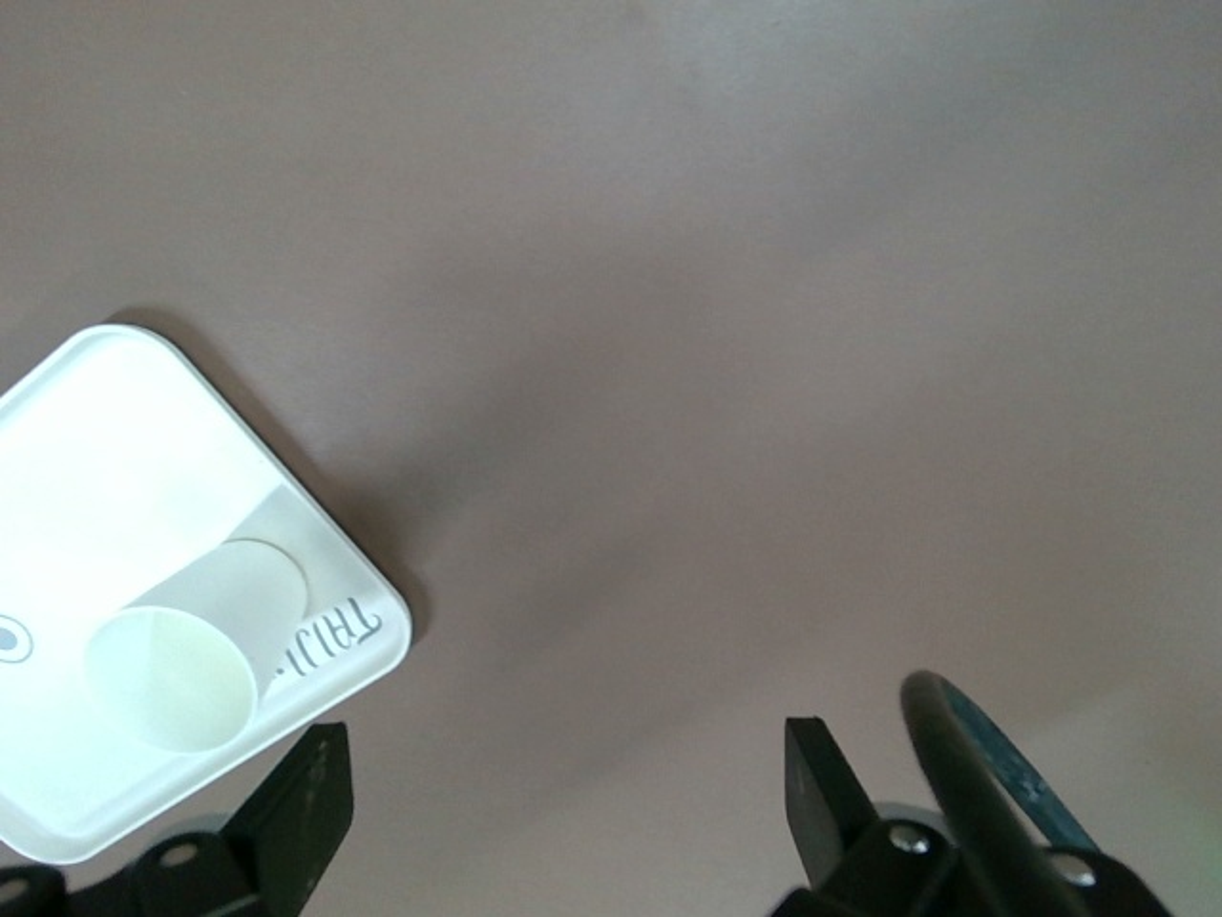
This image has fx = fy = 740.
> Is the cup over 3 centimetres across? Return a boolean.
true
> To place the tray at [134, 469] at the horizontal centre of the image, should we move it left or right?
right
> Starting from the cup, which way in the image do you go to reach the tray at [134, 469]: up or down?
up
